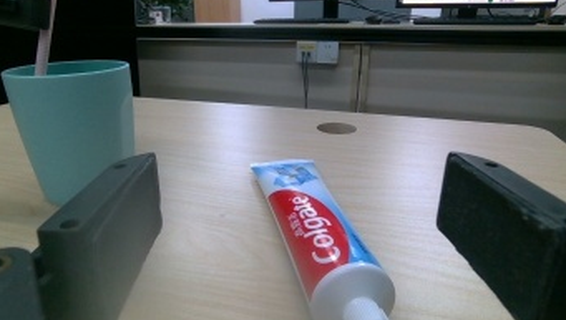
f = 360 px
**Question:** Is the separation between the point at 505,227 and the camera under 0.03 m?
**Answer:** No.

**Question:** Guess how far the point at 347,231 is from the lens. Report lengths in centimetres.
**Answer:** 18.3 cm.

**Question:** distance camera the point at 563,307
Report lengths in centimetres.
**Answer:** 6.6 cm.

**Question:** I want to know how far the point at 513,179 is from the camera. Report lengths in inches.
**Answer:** 3.1 in.

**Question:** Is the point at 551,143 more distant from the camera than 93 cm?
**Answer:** No.

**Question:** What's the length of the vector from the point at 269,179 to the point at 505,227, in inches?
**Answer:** 8.0 in.

